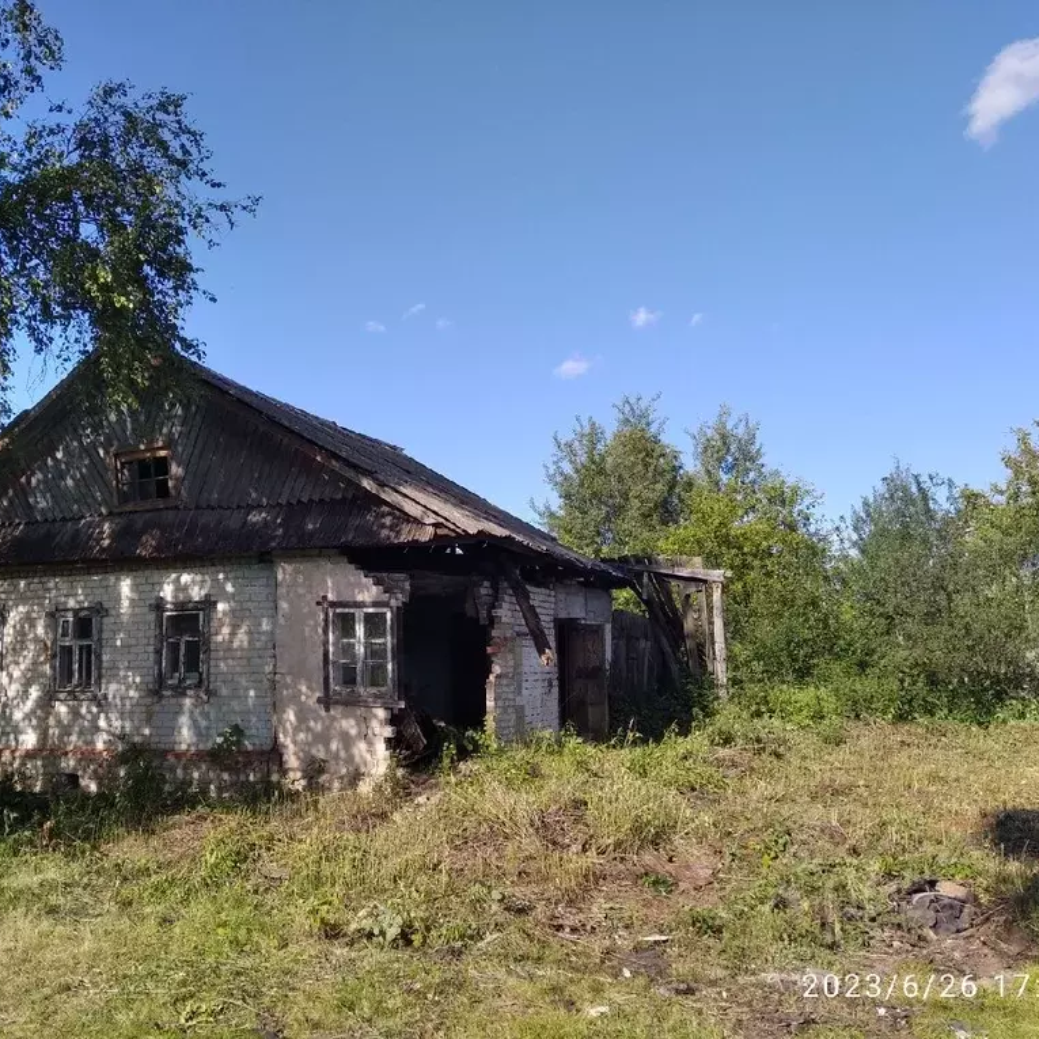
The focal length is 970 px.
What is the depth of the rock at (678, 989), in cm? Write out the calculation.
Edges: (656, 986), (696, 990)
Actual span ≈ 24.2 cm
Span in pixels = sqrt((696 - 656)^2 + (990 - 986)^2) = 40 px
Distance from the camera = focal length * actual span / span in pixels = 970 * 24.2 / 40 = 586.9 cm
